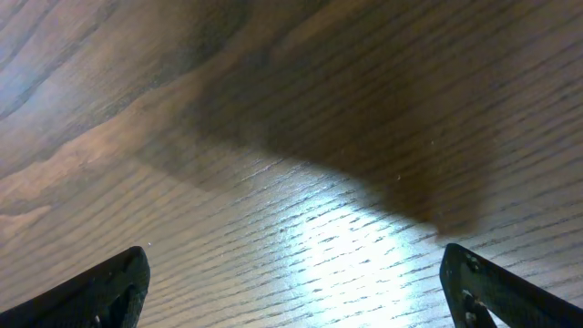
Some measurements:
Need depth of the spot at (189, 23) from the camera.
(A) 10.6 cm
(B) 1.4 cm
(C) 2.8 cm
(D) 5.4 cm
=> A
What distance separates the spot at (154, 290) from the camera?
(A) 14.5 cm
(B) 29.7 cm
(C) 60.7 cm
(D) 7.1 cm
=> A
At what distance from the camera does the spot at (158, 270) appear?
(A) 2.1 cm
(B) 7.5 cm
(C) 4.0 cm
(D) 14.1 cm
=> D
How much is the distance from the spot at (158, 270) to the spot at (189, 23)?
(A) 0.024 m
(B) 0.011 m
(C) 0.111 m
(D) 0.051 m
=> C
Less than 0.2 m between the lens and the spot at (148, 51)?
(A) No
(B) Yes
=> B
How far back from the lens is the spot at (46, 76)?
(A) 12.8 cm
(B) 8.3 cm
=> A
